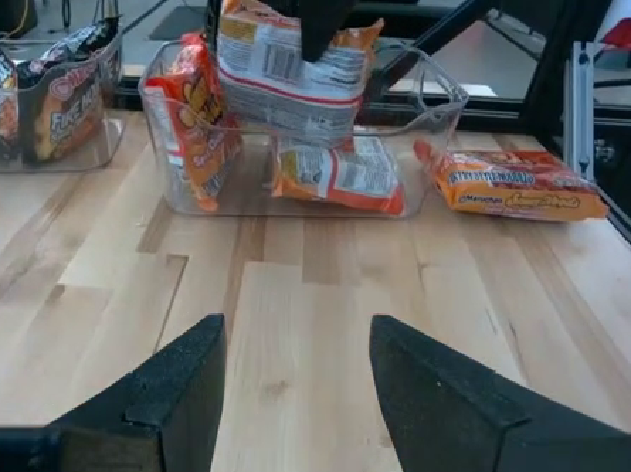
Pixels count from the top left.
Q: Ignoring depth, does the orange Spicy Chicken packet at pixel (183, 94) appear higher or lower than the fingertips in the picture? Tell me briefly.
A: In the picture, the orange Spicy Chicken packet at pixel (183, 94) appears higher than the fingertips.
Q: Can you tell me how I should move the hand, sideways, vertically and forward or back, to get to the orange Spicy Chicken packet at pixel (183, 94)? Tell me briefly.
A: About 6.8 centimetres left, 5.0 centimetres up and 27.2 centimetres forward.
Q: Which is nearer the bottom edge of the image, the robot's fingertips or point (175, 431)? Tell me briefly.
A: Point (175, 431) is nearer the bottom of the image than the robot's fingertips.
